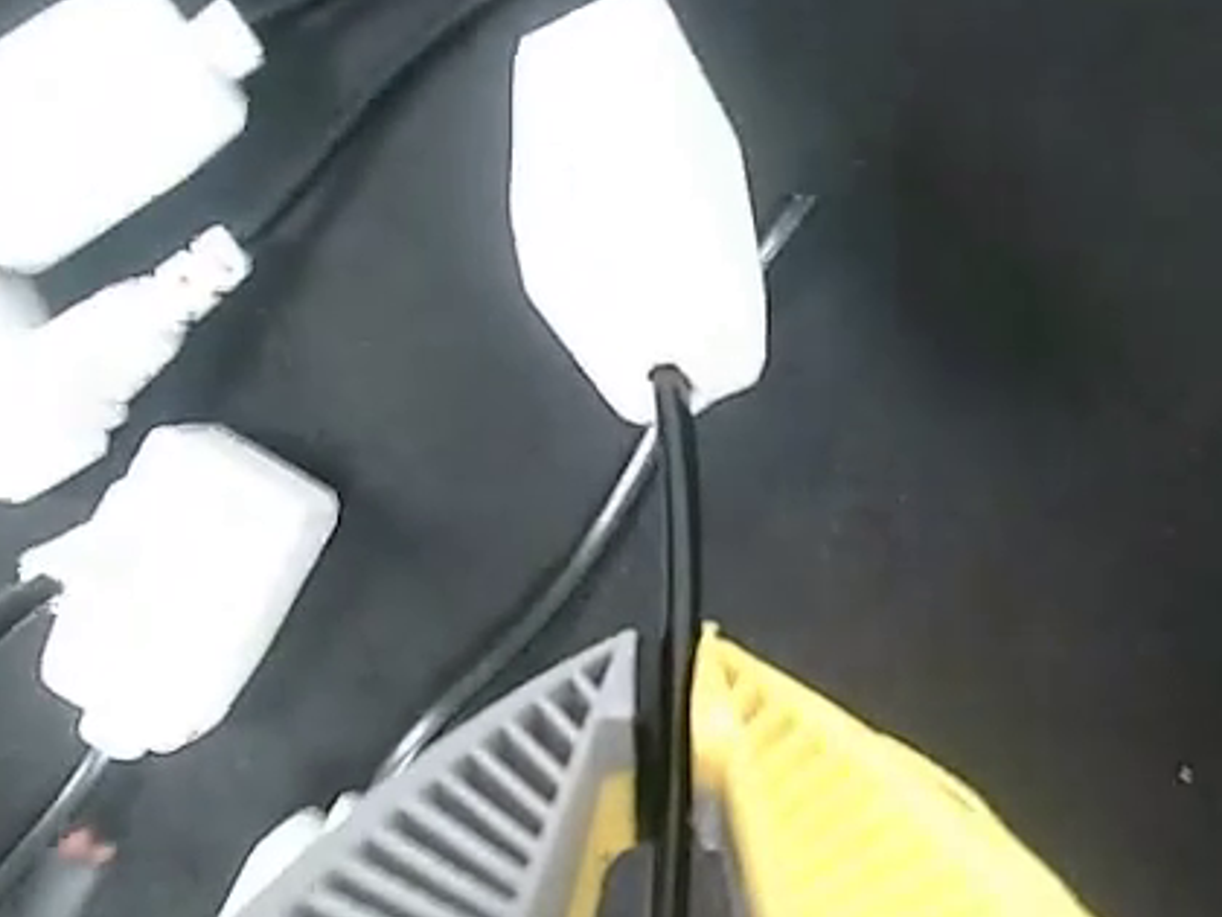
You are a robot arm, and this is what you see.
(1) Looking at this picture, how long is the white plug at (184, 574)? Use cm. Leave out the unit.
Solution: 5
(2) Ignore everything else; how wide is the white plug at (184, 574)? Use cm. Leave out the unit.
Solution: 4
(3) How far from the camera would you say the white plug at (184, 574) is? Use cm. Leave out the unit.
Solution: 21
